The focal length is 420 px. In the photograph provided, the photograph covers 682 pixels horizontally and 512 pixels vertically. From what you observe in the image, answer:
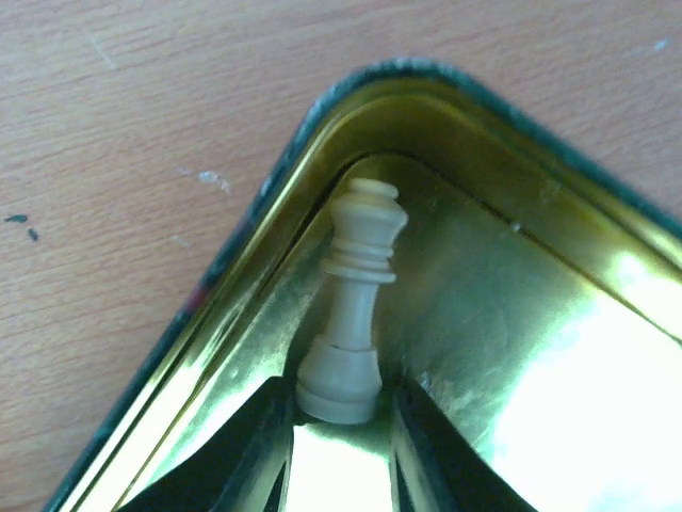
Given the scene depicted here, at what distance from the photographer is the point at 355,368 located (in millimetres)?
91

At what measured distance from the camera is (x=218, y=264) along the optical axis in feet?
0.336

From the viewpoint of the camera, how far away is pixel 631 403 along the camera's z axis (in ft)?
0.327

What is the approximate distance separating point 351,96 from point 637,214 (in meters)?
0.071

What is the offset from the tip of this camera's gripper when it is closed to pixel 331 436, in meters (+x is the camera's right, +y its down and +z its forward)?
(-0.004, 0.012, 0.007)

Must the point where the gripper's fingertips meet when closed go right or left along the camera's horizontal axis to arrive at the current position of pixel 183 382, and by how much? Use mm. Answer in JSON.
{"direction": "left", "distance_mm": 41}

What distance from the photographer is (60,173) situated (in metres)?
0.104

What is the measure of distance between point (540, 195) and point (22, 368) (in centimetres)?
13.7

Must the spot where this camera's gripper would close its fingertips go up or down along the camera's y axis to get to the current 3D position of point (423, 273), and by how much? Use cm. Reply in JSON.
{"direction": "up", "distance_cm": 2.8}

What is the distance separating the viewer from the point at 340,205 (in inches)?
3.63

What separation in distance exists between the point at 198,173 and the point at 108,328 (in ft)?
0.150

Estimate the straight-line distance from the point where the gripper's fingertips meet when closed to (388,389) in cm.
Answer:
1.2

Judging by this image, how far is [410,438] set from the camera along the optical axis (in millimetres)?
75

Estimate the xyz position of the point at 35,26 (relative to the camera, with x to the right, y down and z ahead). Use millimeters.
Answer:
(-76, -57, 103)

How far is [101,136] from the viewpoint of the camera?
0.338 ft

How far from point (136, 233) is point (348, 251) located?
0.178 feet

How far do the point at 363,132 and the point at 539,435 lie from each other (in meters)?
0.085

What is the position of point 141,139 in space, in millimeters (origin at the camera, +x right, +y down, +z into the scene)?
(-49, -28, 102)

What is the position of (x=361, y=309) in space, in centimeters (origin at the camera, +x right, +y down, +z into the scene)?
(0.5, 1.2, 9.3)

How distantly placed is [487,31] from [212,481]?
10.3 cm

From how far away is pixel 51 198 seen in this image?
10.5cm

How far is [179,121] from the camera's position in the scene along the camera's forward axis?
101 millimetres
